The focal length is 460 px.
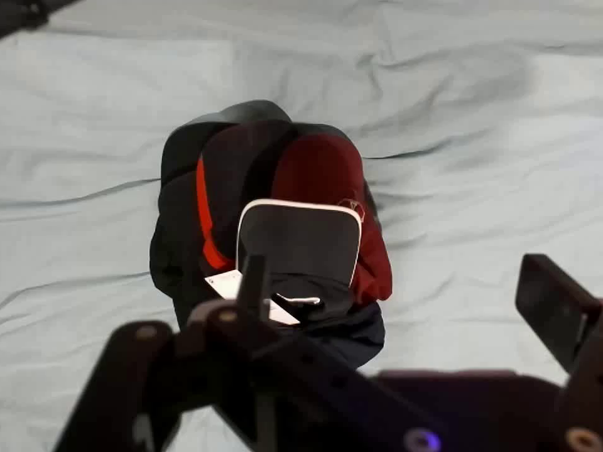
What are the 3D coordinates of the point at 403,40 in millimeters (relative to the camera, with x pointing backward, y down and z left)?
(-531, -214, -118)

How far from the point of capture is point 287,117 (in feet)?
1.85

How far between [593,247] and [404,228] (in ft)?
0.86

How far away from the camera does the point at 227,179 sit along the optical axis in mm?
535

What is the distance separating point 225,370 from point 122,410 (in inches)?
1.28

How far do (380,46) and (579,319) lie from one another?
471 millimetres

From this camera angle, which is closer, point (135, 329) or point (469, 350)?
point (135, 329)

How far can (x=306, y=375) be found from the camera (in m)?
0.09

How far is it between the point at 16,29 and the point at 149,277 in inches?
13.75

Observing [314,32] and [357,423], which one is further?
[314,32]

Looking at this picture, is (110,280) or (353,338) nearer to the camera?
(353,338)

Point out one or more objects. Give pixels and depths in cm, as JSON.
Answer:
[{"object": "red cap", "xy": [316, 166], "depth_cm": 49.9}]

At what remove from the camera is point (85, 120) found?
57.7 cm

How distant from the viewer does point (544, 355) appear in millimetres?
697

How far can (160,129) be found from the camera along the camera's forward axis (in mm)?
580

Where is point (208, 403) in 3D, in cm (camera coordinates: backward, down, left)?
(-11.7, 4.5, 2.4)

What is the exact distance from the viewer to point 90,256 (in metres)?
0.66

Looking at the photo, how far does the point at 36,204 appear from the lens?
0.62m
